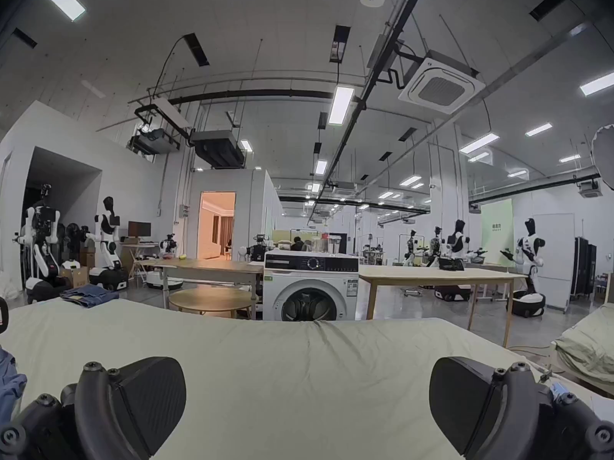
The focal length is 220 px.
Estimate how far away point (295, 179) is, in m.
8.871
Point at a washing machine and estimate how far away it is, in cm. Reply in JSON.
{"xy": [305, 284], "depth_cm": 129.1}
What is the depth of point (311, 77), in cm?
374.3
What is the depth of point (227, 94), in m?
3.228
